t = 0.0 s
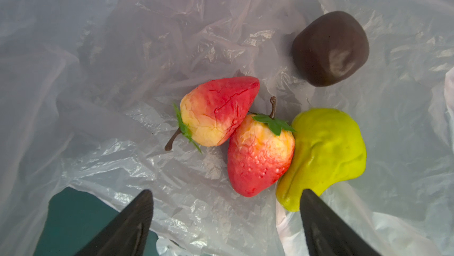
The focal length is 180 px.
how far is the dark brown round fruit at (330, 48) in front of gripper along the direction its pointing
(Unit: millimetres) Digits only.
93
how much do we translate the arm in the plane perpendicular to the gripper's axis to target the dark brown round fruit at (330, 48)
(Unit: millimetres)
right 90, up 58
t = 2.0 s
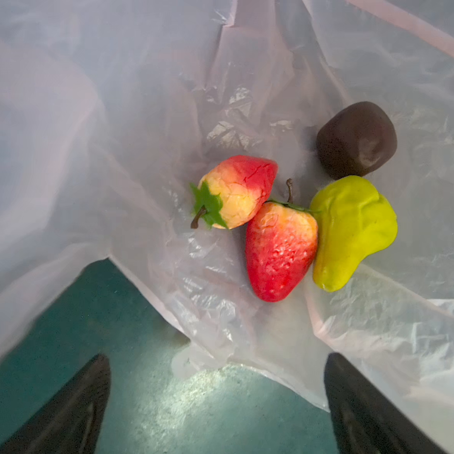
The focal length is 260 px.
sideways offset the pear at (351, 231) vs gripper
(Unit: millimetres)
right 106
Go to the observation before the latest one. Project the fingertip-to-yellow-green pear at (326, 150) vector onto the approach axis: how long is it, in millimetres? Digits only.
53
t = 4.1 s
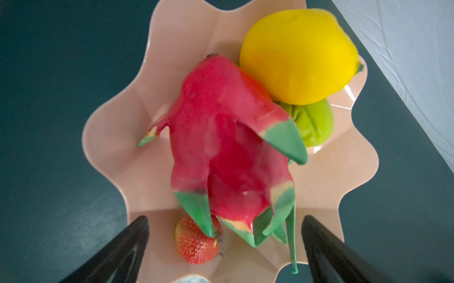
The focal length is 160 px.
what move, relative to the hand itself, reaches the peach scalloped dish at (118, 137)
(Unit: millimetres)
left 74, up 39, forward 39
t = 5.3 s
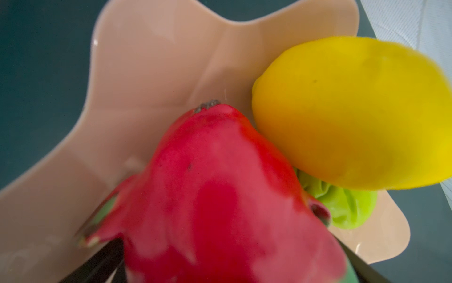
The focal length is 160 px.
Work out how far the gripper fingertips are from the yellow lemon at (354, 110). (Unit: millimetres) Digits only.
86
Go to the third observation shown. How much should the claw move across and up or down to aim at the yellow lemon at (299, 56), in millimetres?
right 48, up 86
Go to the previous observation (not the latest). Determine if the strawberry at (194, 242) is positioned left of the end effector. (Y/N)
Y
